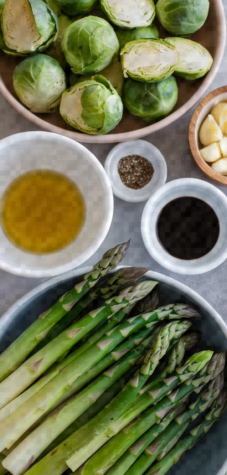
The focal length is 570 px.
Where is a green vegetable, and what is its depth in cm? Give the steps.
Position in the image: (92, 106)
Edges: (60, 104), (122, 108)
Size in pixels = sqrt((122 - 60)**2 + (108 - 104)**2) = 62 px
Actual size ~ 4.2 cm
Depth = focal length * actual size / size in pixels = 570 * 4.2 / 62 = 38.6 cm
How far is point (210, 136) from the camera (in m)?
0.420
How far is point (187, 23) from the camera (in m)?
0.400
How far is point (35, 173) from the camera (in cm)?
40.8
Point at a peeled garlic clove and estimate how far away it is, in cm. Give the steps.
Position in the image: (210, 131)
Edges: (209, 145), (210, 114)
Size in pixels = sqrt((210 - 209)**2 + (145 - 114)**2) = 31 px
Actual size ~ 2.3 cm
Depth = focal length * actual size / size in pixels = 570 * 2.3 / 31 = 42.3 cm
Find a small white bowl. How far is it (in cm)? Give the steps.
Position in the image: (143, 153)
Edges: (130, 201), (140, 139)
Size in pixels = sqrt((140 - 130)**2 + (201 - 139)**2) = 63 px
Actual size ~ 4.8 cm
Depth = focal length * actual size / size in pixels = 570 * 4.8 / 63 = 43.4 cm
